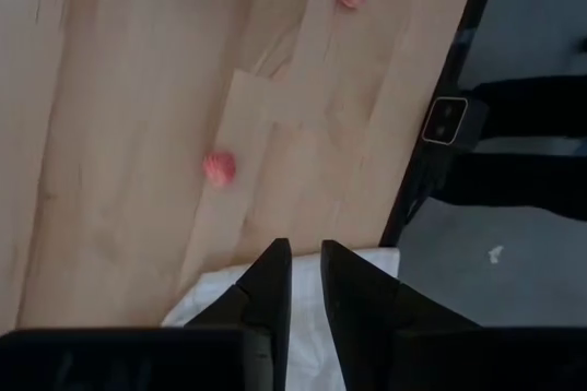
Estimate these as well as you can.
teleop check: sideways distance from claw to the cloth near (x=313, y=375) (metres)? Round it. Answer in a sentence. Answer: I need to move sideways to line up with the cloth near (x=313, y=375), and the move is 0.03 metres right.
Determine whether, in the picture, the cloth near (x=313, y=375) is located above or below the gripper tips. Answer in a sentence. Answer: The cloth near (x=313, y=375) appears below the gripper tips in the picture.
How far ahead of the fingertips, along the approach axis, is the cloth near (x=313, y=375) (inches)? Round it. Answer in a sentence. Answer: Along the gripper's pointing direction, the cloth near (x=313, y=375) lies ahead of the fingertips by 8 inches.
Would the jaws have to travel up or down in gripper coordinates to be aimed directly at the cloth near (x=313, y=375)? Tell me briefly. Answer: Shift down.
